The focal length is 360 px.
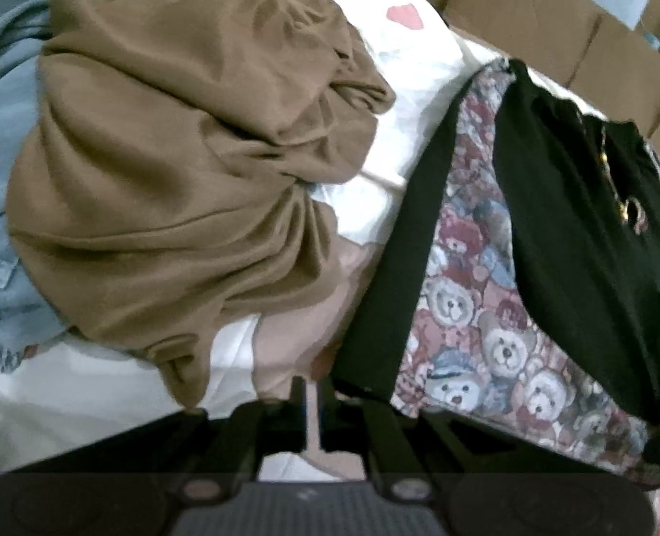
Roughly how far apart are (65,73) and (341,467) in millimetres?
281

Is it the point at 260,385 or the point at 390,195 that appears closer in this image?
the point at 260,385

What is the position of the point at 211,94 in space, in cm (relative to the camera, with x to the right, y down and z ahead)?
(-6.4, -9.9, 17.5)

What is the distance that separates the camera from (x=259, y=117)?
0.623 feet

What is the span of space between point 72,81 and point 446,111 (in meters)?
0.328

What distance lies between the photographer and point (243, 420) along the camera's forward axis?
0.086 meters

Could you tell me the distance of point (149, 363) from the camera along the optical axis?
19.0cm

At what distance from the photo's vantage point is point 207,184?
0.151 m

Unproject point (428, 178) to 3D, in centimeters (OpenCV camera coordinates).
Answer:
(8.3, -7.6, 28.3)

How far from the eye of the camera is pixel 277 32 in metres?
0.214

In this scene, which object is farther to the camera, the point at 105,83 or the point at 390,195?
the point at 390,195

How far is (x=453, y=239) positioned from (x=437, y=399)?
12.1cm

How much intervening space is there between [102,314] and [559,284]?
33.0 cm

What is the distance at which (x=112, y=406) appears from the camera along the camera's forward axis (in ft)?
0.574

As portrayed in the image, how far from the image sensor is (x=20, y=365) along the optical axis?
0.170m

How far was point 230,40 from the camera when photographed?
185mm

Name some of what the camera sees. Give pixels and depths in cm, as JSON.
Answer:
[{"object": "pinkish cloth", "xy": [301, 331], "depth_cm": 22.0}, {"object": "crumpled brown garment", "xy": [176, 178], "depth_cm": 14.2}]

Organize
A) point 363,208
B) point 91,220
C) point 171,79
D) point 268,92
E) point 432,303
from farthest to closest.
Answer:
1. point 363,208
2. point 432,303
3. point 268,92
4. point 171,79
5. point 91,220
